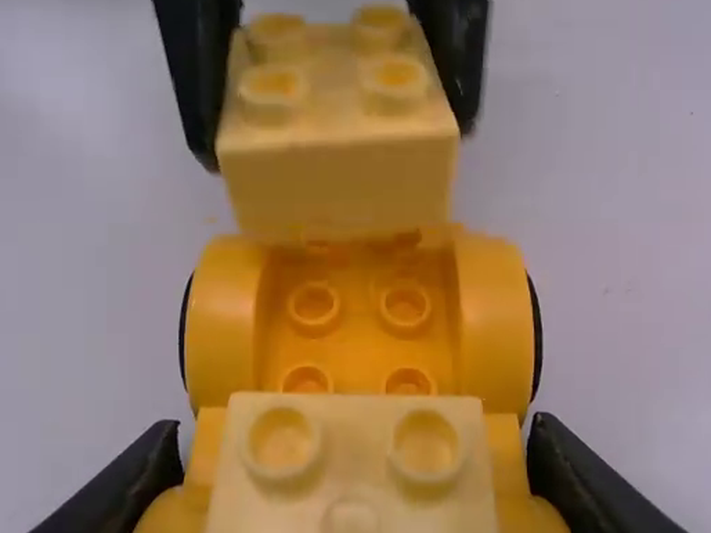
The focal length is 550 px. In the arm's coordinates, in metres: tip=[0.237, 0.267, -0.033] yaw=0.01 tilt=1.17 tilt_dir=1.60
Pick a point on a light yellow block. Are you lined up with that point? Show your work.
Light yellow block: pixel (336, 147)
Going straight down, the gripper lands at: (355, 450)
Error right in the image ~ -0.001 m
Error up in the image ~ 0.023 m
Image right, in the arm's axes = (cos(yaw), sin(yaw)) = (cos(0.01), sin(0.01)) = (1.000, 0.010)
Image up, in the arm's axes = (-sin(yaw), cos(yaw)) = (-0.010, 1.000)
Move = error right * image right + error up * image up = -0.001 * (1.000, 0.010) + 0.023 * (-0.010, 1.000) = (-0.001, 0.023) m
New position = tip + move = (0.237, 0.267) + (-0.001, 0.023) = (0.236, 0.290) m
Length of the move = sqrt((-0.001)**2 + 0.023**2) = 0.023 m
Lined up (within 0.02 m)? 0.023 >= 0.02, so no
